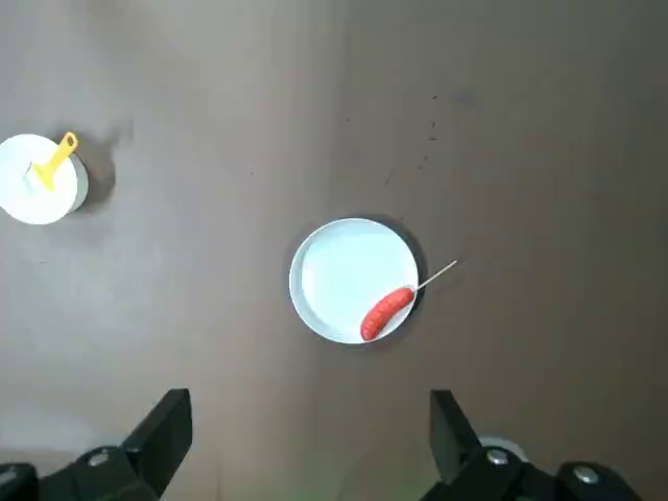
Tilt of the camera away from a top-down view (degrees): 9
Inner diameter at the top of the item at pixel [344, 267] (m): 0.172
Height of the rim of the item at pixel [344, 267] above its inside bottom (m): 0.012
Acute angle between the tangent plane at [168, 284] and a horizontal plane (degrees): 0
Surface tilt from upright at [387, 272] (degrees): 88
